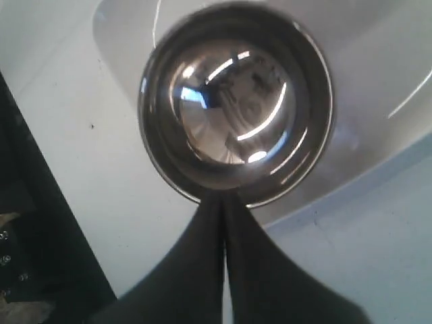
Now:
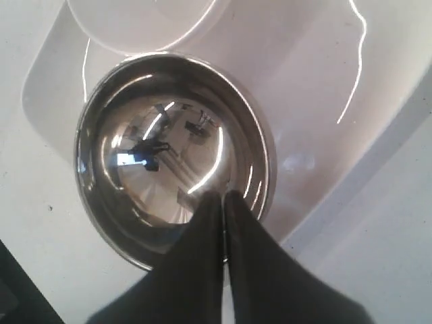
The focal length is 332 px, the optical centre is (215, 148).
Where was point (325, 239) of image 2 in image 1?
[349, 211]
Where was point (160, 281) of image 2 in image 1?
on the gripper
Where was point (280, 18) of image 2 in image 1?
out of view
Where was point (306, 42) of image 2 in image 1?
[388, 23]
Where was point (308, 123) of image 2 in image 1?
[367, 102]
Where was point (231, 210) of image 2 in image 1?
on the gripper
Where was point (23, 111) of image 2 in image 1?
[92, 27]
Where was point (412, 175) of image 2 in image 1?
out of view
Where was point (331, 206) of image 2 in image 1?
[364, 184]
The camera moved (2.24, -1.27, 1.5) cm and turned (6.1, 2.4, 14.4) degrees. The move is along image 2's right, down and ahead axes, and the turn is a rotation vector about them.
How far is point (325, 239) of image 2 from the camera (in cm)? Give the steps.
Same point in image 1: (349, 211)
Lens distortion: small
Corrected for the turn = (349, 211) rotated by (-6.1, -2.4, -14.4) degrees = (352, 213)
Parallax in x = 352 − 325 = 27 px
Pixels from centre = 352 − 215 = 137 px
Depth = (focal length × move right − pixels from centre × move ahead) / parallax = (332 × 2.24 − 137 × 1.5) / 27 = (743.68 − 205.5) / 27 = 538.18 / 27 = 19.9 cm
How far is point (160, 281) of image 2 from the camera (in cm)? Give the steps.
Same point in image 1: it moves with the camera, so can't triangulate
Depth by eye ≈ 7.7 cm
